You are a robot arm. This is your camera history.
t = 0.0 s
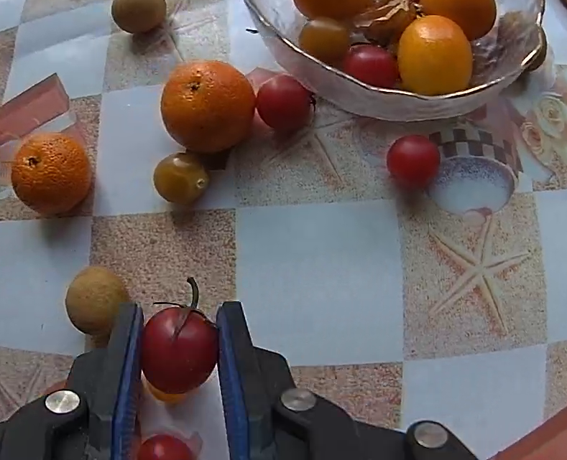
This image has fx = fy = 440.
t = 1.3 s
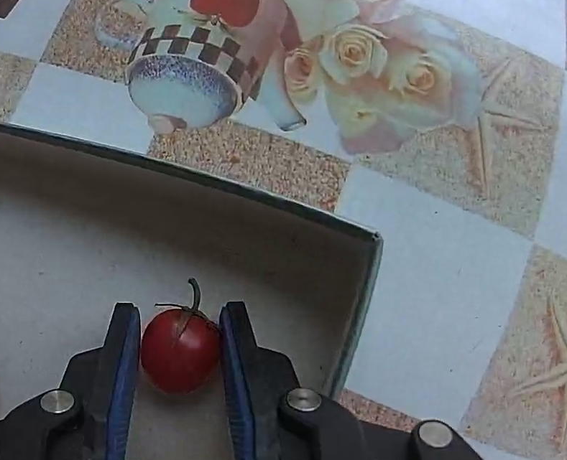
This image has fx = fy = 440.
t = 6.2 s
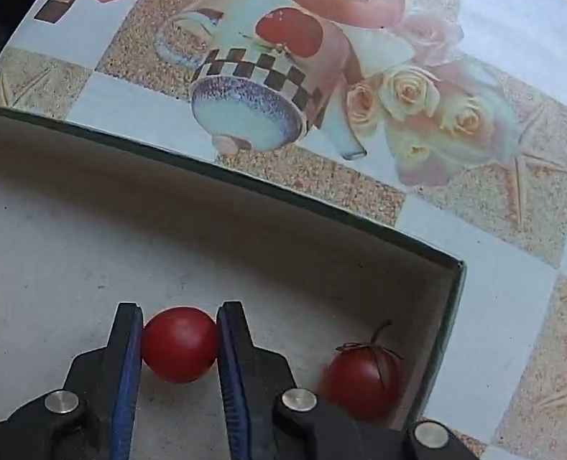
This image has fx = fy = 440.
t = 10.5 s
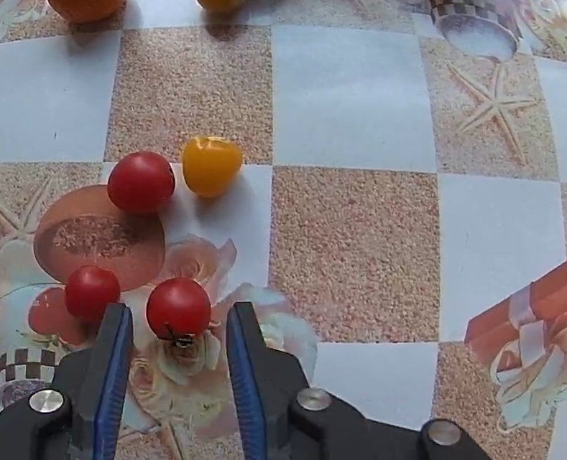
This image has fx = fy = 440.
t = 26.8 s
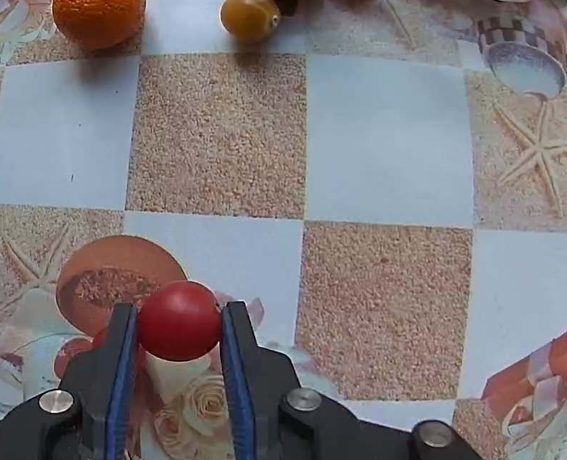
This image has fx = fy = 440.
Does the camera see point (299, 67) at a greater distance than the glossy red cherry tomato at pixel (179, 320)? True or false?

True

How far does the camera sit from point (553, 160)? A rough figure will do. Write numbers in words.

One hundred sixty-one millimetres

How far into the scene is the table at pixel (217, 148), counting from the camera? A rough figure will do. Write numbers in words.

One hundred fifty-eight millimetres

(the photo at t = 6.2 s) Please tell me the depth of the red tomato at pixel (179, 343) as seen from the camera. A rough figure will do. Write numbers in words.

One hundred eight millimetres

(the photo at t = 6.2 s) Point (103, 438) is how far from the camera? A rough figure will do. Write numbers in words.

Sixty-eight millimetres

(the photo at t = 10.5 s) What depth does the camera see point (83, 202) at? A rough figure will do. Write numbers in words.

One hundred fifty-seven millimetres

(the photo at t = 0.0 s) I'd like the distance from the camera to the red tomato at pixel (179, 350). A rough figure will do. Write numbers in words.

One hundred eight millimetres

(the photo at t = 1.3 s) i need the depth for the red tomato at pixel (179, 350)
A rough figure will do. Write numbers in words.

One hundred eleven millimetres

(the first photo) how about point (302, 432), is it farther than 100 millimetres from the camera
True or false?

False

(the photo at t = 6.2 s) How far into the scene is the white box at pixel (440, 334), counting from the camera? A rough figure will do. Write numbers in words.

One hundred five millimetres

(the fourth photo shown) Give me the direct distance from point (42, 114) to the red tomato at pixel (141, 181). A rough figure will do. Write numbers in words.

Sixty-six millimetres

